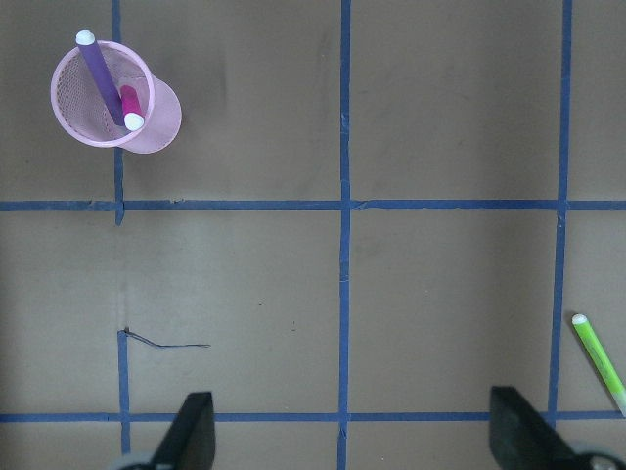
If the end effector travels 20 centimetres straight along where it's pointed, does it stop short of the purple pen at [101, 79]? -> yes
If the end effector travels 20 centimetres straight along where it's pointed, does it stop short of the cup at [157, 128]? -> yes
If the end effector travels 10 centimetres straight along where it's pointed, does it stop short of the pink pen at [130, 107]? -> yes
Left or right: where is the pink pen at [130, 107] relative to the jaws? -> left
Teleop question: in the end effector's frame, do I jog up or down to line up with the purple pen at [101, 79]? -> up
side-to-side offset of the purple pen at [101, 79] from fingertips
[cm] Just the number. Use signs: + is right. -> -19.3
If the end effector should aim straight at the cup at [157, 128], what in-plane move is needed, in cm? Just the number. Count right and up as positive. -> (-16.1, +12.7)
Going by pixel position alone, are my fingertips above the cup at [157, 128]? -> no
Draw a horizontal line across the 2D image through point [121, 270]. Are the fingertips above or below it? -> below
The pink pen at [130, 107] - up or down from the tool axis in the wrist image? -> up
